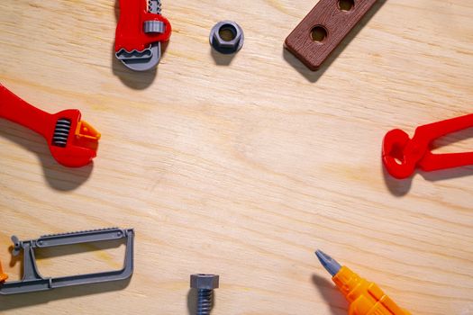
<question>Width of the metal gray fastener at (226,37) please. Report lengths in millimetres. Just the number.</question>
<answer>24</answer>
